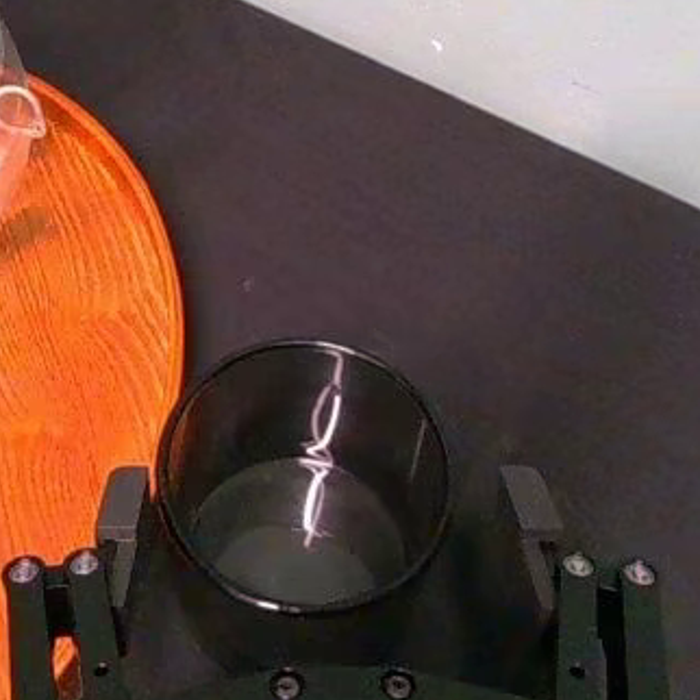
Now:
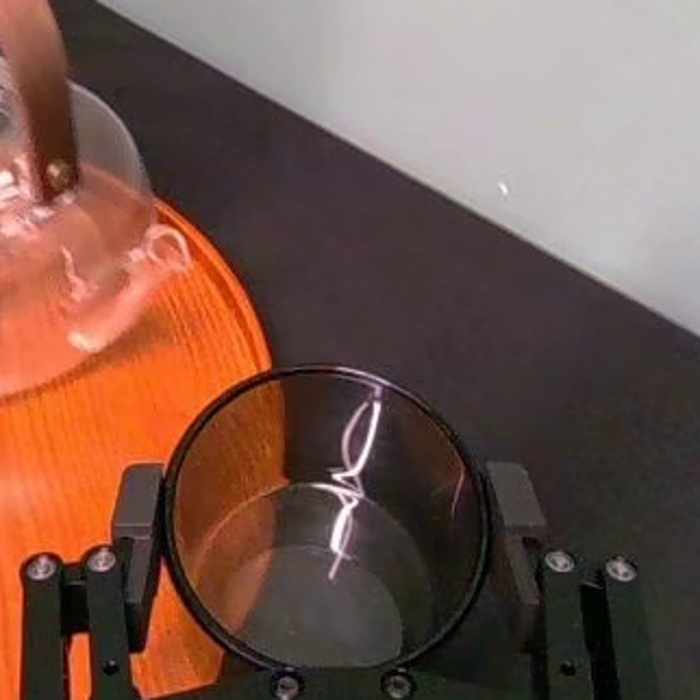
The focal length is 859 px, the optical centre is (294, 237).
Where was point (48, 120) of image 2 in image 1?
out of view
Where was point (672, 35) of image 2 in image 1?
out of view
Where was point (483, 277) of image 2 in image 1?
[419, 146]
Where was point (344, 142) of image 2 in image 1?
[258, 12]
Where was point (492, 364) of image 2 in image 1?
[431, 239]
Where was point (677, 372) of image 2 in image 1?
[638, 235]
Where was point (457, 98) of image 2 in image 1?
out of view
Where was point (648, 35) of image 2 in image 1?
out of view
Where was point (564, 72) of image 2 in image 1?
out of view
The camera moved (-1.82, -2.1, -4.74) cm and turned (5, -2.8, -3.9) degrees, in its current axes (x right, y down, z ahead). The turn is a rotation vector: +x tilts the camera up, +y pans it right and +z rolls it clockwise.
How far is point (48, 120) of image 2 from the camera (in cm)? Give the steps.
In image 1: out of view, so can't triangulate
Depth ≈ 26.0 cm
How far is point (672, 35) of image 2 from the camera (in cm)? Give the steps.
In image 1: out of view, so can't triangulate
Depth ≈ 32.3 cm
